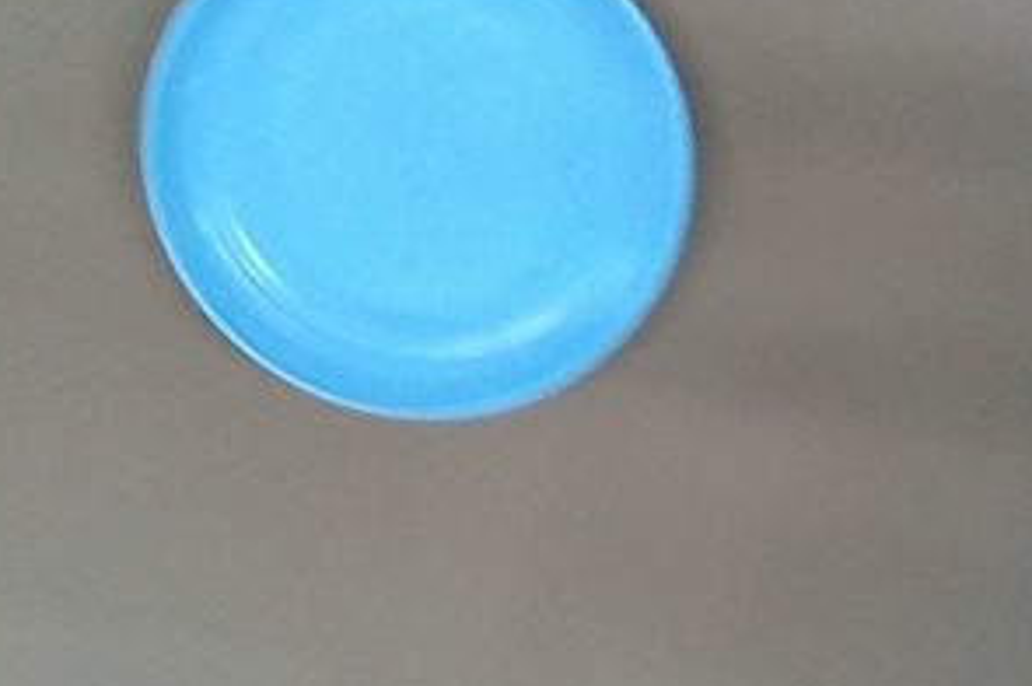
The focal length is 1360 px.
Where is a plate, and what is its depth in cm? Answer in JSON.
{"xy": [414, 124], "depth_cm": 50.6}
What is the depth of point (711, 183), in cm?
52.1
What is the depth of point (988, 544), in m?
0.583
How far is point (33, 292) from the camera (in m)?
0.542
